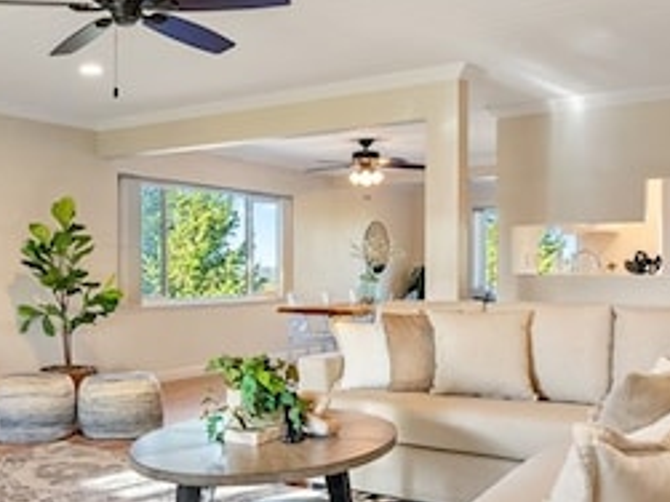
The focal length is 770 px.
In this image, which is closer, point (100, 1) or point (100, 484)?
point (100, 1)

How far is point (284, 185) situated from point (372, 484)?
6351 mm

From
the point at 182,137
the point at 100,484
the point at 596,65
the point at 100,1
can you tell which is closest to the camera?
the point at 100,1

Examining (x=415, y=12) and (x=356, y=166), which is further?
(x=356, y=166)

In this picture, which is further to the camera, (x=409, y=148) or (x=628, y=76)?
(x=409, y=148)

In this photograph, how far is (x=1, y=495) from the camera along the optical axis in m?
3.76

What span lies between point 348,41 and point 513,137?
95.6 inches

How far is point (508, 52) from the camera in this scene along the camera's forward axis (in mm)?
5089

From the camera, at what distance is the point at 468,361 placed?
4.17 m

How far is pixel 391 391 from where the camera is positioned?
419 centimetres

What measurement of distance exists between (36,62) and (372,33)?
7.15 feet

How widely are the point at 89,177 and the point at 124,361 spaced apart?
1.85 meters

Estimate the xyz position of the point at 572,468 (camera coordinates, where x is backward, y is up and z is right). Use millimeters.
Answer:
(-1659, -459, 482)

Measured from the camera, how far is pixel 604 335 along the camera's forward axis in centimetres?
414

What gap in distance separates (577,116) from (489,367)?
3035 millimetres

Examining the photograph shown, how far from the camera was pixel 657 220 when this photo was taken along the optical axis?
264 inches

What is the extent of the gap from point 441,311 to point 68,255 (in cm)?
324

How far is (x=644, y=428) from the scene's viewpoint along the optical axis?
198 cm

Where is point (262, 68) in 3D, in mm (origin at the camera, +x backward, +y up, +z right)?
(-5294, 1227, -524)

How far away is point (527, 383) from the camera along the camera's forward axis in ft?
13.5

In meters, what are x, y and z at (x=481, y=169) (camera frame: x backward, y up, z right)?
(-9.57, 0.93, 1.66)

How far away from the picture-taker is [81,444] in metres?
4.93

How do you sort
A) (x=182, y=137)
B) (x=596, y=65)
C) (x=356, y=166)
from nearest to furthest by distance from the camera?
(x=596, y=65)
(x=182, y=137)
(x=356, y=166)
